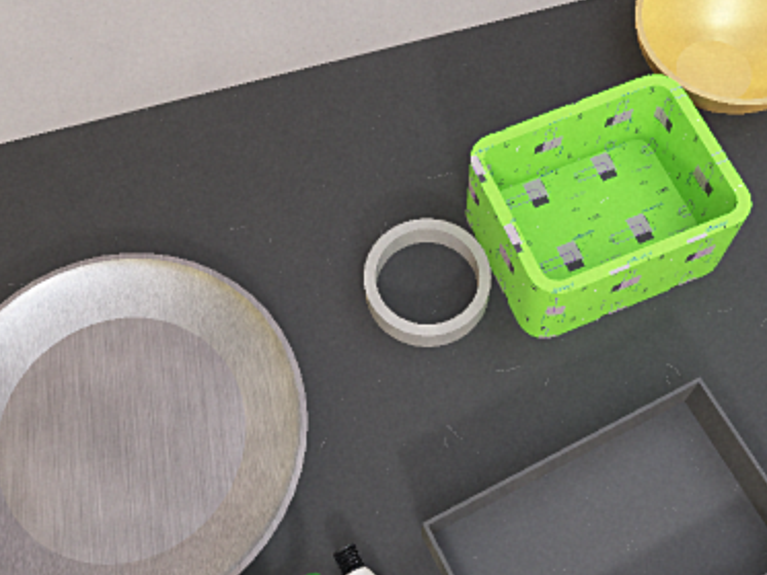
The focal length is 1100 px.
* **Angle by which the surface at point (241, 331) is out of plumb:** 71°
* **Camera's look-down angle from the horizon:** 68°
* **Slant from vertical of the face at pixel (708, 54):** 90°
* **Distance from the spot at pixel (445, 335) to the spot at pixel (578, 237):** 13.1 centimeters
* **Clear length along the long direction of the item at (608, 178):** 14.6 centimeters
